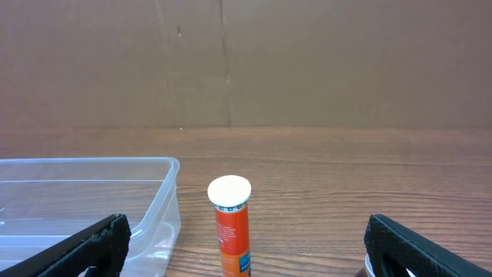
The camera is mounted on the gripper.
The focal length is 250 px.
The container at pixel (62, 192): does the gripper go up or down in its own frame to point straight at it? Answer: down
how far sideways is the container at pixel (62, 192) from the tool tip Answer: 26.8 cm to the left
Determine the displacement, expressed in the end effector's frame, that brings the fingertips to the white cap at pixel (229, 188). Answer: 1.2 cm to the left; 4.8 cm down; 9.2 cm forward
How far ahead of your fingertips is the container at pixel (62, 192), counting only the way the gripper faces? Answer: 22.3 cm
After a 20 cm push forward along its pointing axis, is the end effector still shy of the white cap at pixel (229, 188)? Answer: no
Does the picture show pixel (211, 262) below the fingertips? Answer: yes
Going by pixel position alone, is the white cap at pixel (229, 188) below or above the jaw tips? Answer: above
